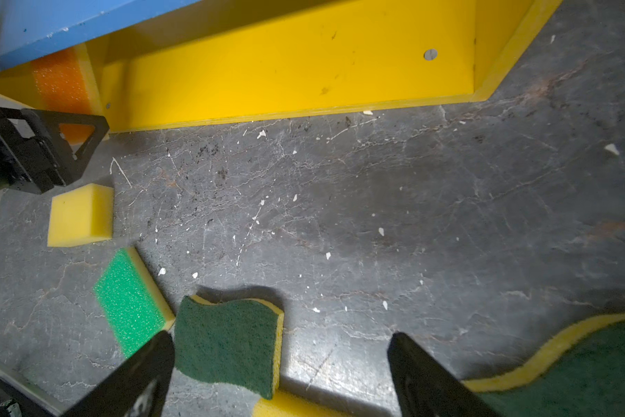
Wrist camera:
If this image were spun half a turn, would the gripper appear right of the bright green rectangular sponge seen at <138, 313>? -> no
Would a line sliding down from the top of the photo reach the bright green rectangular sponge seen at <138, 313> before the yellow sponge seen at <82, 209>? -> no
To keep clear of the yellow sponge seen at <82, 209>, which way should the gripper head, right or left, from the camera's view? -> right
Suppose a haze effect is added that grows stronger toward the bottom of the picture; which of the bright green rectangular sponge seen at <138, 313> or the yellow sponge seen at <82, 209> looks hazier? -> the bright green rectangular sponge
If this image were displayed normally, would the yellow sponge seen at <82, 209> show up on the left or right half? -> left
